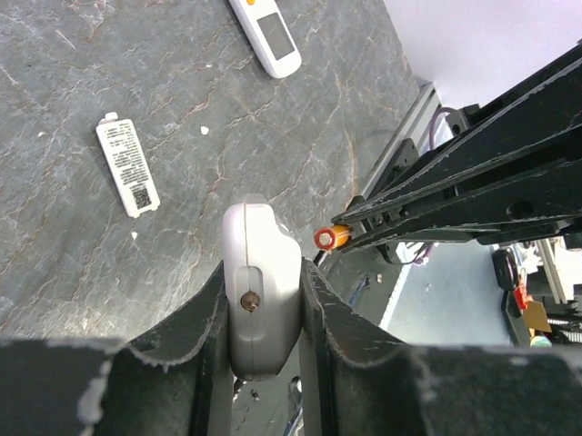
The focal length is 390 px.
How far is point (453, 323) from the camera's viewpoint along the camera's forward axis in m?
0.593

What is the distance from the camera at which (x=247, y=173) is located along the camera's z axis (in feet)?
1.036

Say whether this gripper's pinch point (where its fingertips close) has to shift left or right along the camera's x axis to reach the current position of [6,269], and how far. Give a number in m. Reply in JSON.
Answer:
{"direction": "left", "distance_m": 0.127}

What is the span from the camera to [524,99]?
0.155m

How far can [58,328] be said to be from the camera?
19.2 cm

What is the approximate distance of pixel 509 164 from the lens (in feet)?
0.546

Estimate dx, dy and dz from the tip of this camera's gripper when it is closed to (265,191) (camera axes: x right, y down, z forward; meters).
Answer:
(-0.013, -0.042, 0.181)

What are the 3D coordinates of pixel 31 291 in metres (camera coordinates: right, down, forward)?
(-0.128, 0.036, 0.186)

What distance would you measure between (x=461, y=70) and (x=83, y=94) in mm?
644

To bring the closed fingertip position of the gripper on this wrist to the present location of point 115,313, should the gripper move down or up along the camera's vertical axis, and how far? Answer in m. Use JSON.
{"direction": "down", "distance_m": 0.034}

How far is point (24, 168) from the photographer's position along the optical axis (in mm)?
192

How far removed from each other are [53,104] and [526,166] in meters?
0.235

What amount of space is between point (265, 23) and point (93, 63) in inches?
6.33

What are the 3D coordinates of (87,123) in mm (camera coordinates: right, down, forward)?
(-118, -55, 220)

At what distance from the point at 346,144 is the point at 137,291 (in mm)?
293

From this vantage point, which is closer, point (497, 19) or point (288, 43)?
point (288, 43)

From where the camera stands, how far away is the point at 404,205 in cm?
18.5

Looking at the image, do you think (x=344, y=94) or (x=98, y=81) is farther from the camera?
(x=344, y=94)

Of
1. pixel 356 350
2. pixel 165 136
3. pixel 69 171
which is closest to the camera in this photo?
pixel 356 350

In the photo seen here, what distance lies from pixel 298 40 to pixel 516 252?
30.29 inches

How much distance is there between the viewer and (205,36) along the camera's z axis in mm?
304

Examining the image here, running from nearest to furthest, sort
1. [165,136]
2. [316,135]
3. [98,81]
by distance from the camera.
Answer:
[98,81] < [165,136] < [316,135]

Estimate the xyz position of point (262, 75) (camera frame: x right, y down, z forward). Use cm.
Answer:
(-2.6, -12.8, 35.0)

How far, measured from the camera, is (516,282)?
0.811 meters

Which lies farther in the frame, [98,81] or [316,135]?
[316,135]

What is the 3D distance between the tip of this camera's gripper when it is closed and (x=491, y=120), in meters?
0.110

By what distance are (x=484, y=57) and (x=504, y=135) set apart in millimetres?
591
